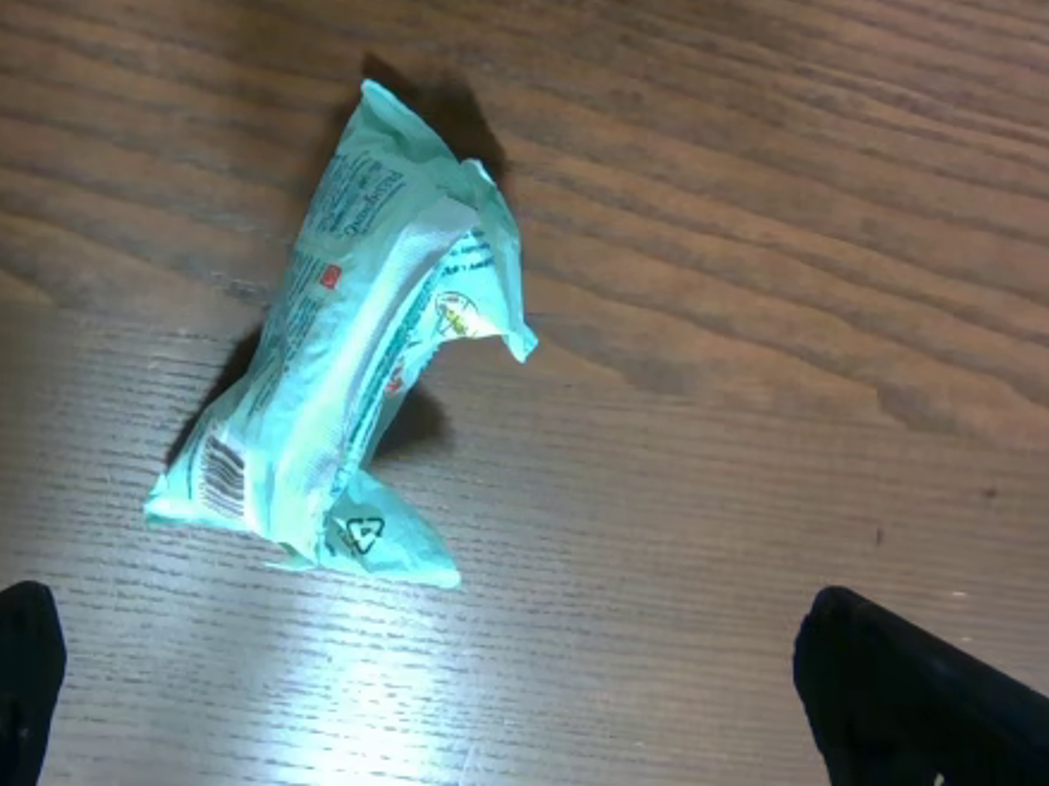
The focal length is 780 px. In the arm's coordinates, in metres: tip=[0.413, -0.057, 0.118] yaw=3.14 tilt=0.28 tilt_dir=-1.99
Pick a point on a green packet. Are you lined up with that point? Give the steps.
Green packet: at (400, 285)
Spot straight below the gripper: (378, 436)
Offset right in the image ~ 0.004 m
Offset up in the image ~ 0.034 m
Image right, in the arm's axes = (cos(yaw), sin(yaw)) = (cos(3.14), sin(3.14)) = (-1.000, 0.002)
Image up, in the arm's axes = (-sin(yaw), cos(yaw)) = (-0.002, -1.000)
Move = offset right * image right + offset up * image up = 0.004 * (-1.000, 0.002) + 0.034 * (-0.002, -1.000) = (-0.004, -0.034) m
Target = tip + move = (0.413, -0.057) + (-0.004, -0.034) = (0.409, -0.091) m
Distance to move = sqrt((-0.004)**2 + (-0.034)**2) = 0.034 m
Lined up (within 0.02 m)? 0.034 >= 0.02, so no
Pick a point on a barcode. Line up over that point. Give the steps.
Barcode: at (223, 462)
Spot straight below the gripper: (378, 436)
Offset right in the image ~ -0.036 m
Offset up in the image ~ -0.008 m
Image right, in the arm's axes = (cos(yaw), sin(yaw)) = (cos(3.14), sin(3.14)) = (-1.000, 0.002)
Image up, in the arm's axes = (-sin(yaw), cos(yaw)) = (-0.002, -1.000)
Move = offset right * image right + offset up * image up = -0.036 * (-1.000, 0.002) + (-0.008) * (-0.002, -1.000) = (0.036, 0.008) m
Target = tip + move = (0.413, -0.057) + (0.036, 0.008) = (0.449, -0.049) m
Distance to move = sqrt(0.036**2 + 0.008**2) = 0.037 m
Lined up before moving (within 0.02 m)? 0.037 >= 0.02, so no
